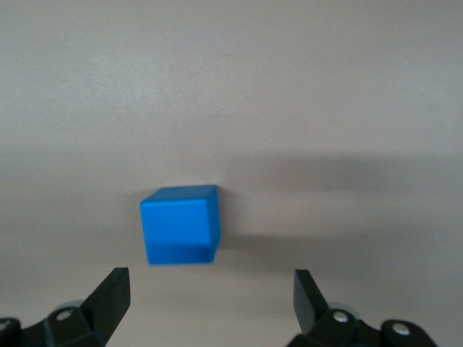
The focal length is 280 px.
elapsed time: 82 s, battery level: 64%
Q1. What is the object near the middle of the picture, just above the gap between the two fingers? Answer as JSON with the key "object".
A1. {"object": "cube"}

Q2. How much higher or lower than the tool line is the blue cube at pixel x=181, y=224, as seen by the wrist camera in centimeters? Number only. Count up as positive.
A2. +1.9

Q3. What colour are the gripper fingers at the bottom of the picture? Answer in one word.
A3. Black

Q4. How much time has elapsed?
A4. 82 seconds

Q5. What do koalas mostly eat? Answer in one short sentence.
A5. Koalas mostly eat eucalyptus leaves.

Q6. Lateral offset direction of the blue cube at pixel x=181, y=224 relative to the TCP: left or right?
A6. left

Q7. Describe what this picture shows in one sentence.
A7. A blue cube sits on a plain, light grey surface, with two black gripper fingers reaching in from the bottom corners.

